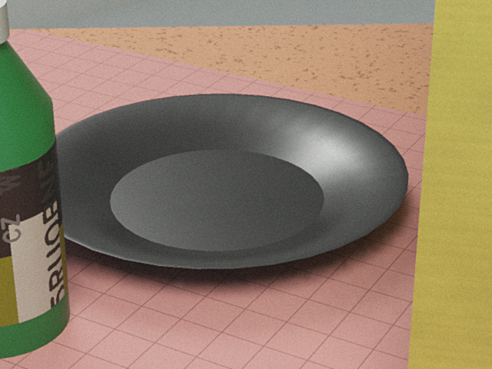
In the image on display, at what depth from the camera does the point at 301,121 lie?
0.625 m

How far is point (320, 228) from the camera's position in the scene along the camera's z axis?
53.6 centimetres

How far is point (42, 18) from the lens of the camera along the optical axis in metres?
3.426

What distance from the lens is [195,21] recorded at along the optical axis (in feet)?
11.416

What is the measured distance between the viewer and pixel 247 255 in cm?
50.9

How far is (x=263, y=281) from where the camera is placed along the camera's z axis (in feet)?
1.684

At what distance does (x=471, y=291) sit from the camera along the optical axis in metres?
0.390

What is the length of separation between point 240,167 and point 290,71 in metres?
0.141

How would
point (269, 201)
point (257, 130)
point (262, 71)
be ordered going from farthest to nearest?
point (262, 71), point (257, 130), point (269, 201)

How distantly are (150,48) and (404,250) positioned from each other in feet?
0.937

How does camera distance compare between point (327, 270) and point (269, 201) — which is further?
point (269, 201)

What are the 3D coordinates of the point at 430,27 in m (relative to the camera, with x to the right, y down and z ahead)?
(0.123, -0.105, 0.794)

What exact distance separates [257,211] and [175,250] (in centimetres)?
5.4

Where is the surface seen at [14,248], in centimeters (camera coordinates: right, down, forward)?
(-8.6, 2.4, 44.5)

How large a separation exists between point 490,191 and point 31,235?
0.174m

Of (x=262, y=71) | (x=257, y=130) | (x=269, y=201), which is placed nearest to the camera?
(x=269, y=201)

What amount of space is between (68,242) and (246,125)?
13.1 cm

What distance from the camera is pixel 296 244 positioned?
1.705 feet

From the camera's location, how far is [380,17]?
3.513 metres

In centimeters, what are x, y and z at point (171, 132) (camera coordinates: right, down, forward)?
(-3.9, -2.7, 62.4)

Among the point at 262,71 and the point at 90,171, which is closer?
the point at 90,171

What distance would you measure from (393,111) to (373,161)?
9.7cm

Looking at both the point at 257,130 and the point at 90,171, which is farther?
the point at 257,130
